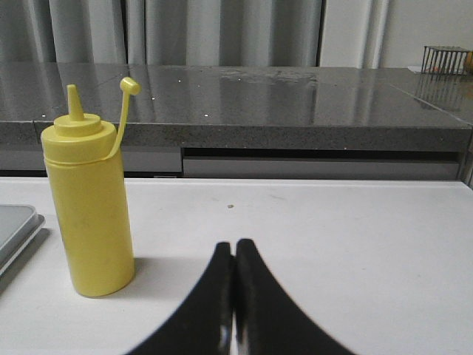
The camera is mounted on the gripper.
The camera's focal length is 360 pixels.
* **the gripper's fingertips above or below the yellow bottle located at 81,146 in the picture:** Below
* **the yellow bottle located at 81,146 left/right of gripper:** Left
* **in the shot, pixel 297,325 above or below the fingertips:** Below
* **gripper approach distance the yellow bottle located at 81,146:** 7 in
